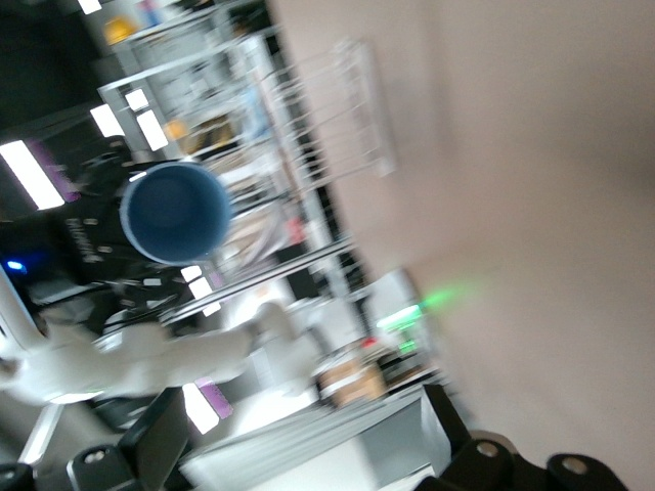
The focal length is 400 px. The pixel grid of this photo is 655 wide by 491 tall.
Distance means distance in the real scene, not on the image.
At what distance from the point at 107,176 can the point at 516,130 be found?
0.366m

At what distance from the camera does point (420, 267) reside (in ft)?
2.787

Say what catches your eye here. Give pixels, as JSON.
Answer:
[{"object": "rack", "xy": [332, 112]}]

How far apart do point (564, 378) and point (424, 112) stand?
37.7 cm

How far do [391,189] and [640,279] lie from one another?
56.5 centimetres

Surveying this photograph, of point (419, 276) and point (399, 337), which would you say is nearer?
point (419, 276)

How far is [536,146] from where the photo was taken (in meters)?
0.349

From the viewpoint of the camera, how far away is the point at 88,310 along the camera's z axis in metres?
0.351

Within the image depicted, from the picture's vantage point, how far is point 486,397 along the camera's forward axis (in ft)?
2.459

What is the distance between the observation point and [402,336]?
101.3 centimetres

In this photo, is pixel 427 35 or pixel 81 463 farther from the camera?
pixel 427 35

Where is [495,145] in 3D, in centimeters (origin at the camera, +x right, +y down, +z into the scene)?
(17.2, -10.6, 41.0)

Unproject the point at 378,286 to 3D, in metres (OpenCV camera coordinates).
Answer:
(0.122, 0.101, 1.011)

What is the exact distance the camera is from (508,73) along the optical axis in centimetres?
35.0

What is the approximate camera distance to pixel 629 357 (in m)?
0.337

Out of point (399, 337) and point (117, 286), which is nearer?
point (117, 286)

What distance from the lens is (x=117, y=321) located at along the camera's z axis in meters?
0.367

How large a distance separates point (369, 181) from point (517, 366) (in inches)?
22.05
